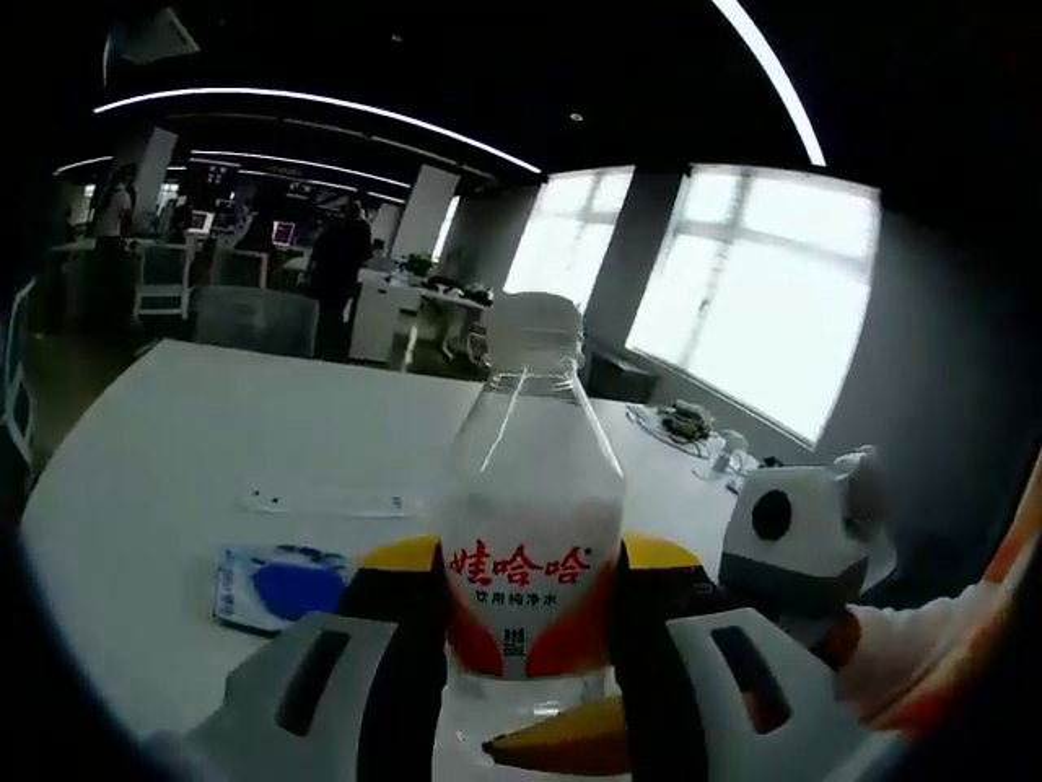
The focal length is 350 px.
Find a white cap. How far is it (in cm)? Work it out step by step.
Pixel: (541, 321)
Opposite edges: (488, 330), (582, 323)
Span in the image = sqrt((582 - 488)**2 + (330 - 323)**2) = 94 px
Real span ~ 3.1 cm
Distance = focal length * real span / span in the image = 350 * 3.1 / 94 = 11.5 cm
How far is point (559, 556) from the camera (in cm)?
7.9
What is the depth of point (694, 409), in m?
1.449
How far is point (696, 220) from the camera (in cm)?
236.3
